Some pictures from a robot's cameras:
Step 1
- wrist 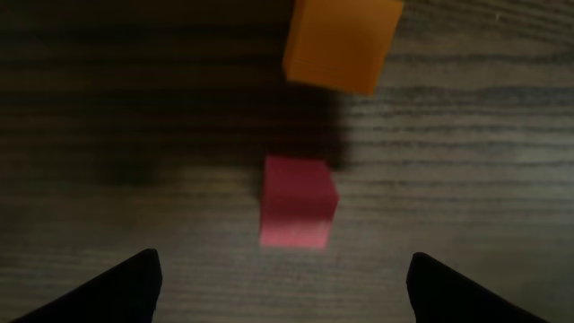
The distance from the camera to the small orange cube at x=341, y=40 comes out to 7.8 cm.
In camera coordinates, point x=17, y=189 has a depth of 12.1 cm.
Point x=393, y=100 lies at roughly 11.5 cm from the camera.
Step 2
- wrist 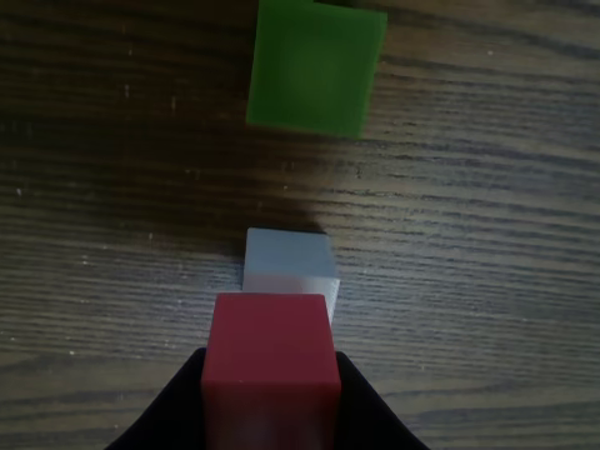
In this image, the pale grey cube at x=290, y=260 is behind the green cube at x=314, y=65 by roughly 3.2 cm.
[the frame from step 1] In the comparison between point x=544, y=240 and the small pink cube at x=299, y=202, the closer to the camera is the small pink cube at x=299, y=202.
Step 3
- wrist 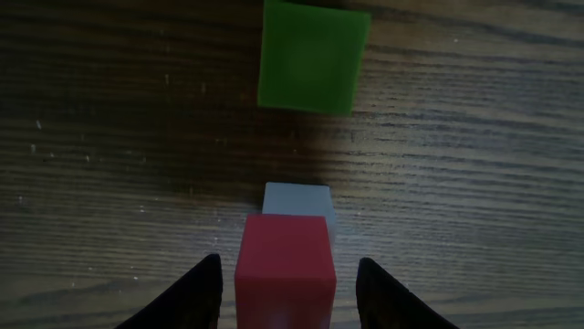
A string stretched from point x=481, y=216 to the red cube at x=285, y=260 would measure 9.8 cm.
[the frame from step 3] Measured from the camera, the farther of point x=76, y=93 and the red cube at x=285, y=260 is point x=76, y=93.
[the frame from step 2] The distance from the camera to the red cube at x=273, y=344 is 8.3 cm.
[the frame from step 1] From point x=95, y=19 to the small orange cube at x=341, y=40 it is 8.1 cm.
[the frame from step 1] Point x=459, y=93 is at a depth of 11.6 cm.
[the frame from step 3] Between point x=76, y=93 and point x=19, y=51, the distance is 2.0 cm.
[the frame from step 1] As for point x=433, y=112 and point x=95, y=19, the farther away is point x=433, y=112.
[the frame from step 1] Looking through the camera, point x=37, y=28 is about 9.5 cm away.
